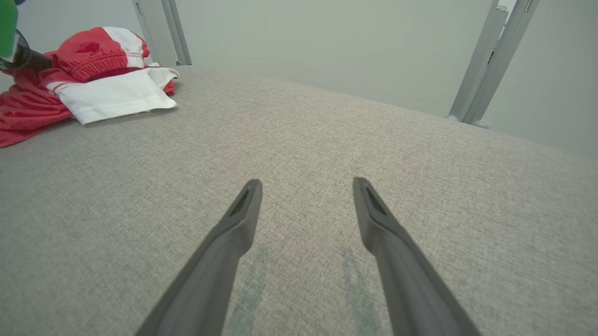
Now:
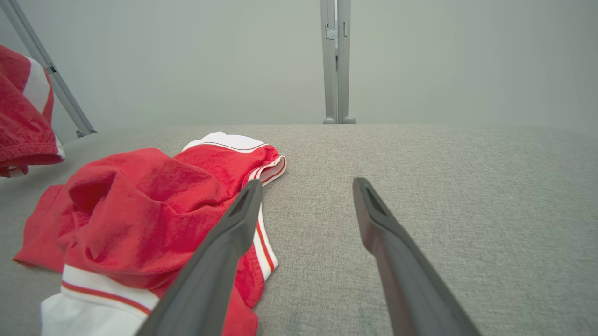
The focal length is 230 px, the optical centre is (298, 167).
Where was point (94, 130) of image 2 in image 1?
[190, 63]
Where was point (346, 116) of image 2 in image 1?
[477, 121]
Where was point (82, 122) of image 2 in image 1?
[183, 54]
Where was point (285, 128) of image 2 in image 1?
[427, 118]
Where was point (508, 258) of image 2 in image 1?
out of view
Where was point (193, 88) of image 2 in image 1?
[298, 41]
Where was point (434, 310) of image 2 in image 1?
on the gripper
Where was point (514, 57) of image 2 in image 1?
out of view
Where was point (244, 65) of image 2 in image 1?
[368, 24]
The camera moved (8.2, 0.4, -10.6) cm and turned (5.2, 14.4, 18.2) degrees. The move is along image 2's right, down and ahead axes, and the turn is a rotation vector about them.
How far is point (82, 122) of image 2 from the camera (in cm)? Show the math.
Match in image 1: (183, 54)
Lens distortion: too large to triangulate
Depth by eye ~ 84.0 cm
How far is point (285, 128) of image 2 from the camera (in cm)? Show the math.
Match in image 1: (427, 118)
Lens distortion: small
With the camera's turn undone = (427, 118) rotated by (-5.2, -14.4, -18.2) degrees = (343, 118)
Shift in x = 343 - 285 = 58 px
Pixels from centre = 343 - 298 = 45 px
Depth = (focal length * move right - pixels from centre * move ahead) / shift = (230 * 8.2 - 45 * (-10.6)) / 58 = (1886 - (-477)) / 58 = 2363 / 58 = 40.7 cm
